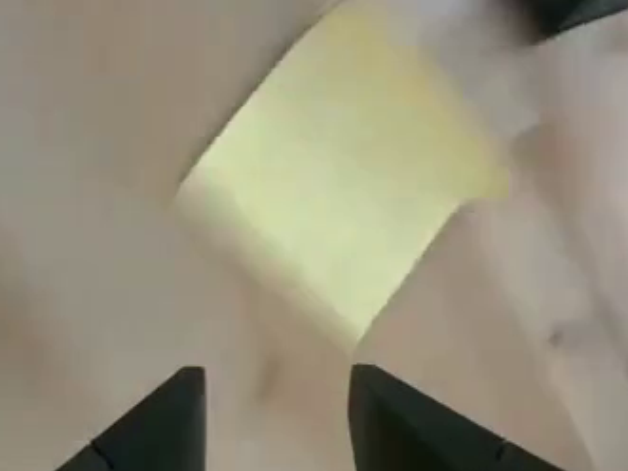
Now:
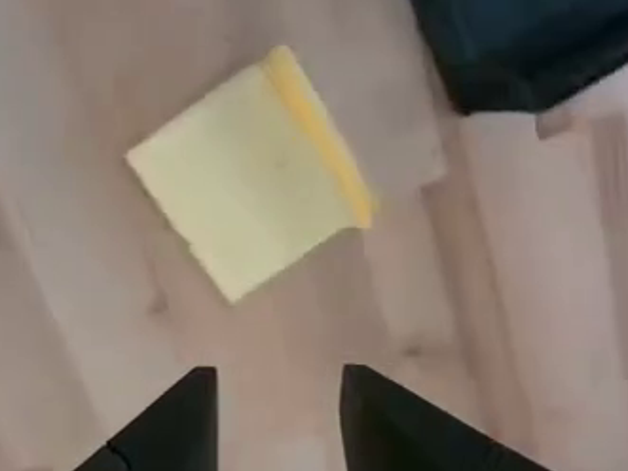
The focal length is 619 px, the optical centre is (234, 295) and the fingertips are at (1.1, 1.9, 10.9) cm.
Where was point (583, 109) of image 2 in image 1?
out of view
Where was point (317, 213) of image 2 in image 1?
[430, 194]
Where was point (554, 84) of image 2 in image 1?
out of view
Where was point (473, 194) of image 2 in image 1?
[572, 133]
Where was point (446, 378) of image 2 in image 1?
[595, 361]
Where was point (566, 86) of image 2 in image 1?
out of view
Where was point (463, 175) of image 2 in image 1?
[558, 111]
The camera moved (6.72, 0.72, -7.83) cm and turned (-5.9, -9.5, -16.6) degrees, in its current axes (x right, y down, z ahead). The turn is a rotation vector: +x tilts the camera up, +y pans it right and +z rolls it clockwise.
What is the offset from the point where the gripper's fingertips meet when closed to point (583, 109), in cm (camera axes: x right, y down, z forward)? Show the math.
Match in image 1: out of view, so can't triangulate
Estimated depth ≈ 26.8 cm
Right of the camera ≈ 15.3 cm
Down from the camera ≈ -8.1 cm
From the fingertips = (right, down, depth) - fingertips = (15.3, -8.1, 26.8) - (1.1, 1.9, 10.9) = (14.2, -10.0, 15.9) cm
Would closing now pinch that exact spot? no
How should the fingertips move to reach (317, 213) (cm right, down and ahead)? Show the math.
Match in image 1: (430, 194)
Lens distortion: small
Without the rotation = (430, 194) rotated by (5.9, 9.5, 16.6) degrees = (587, 200)
Shift in x = 587 - 317 = 270 px
Pixels from centre = 587 - 234 = 353 px
Depth = (focal length × move right - pixels from centre × move ahead) / shift = (619 × 6.72 - 353 × (-7.83)) / 270 = (4159.68 - (-2763.99)) / 270 = 6923.67 / 270 = 25.6 cm
Right of the camera = (x - centre x) × depth / focal length = (317 - 234) × 25.6 / 619 = 3.4 cm
Down from the camera = (y - centre y) × depth / focal length = (213 - 295) × 25.6 / 619 = -3.4 cm
From the fingertips = (right, down, depth) - fingertips = (3.4, -3.4, 25.6) - (1.1, 1.9, 10.9) = (2.3, -5.3, 14.7) cm
Would closing now pinch that exact spot? no
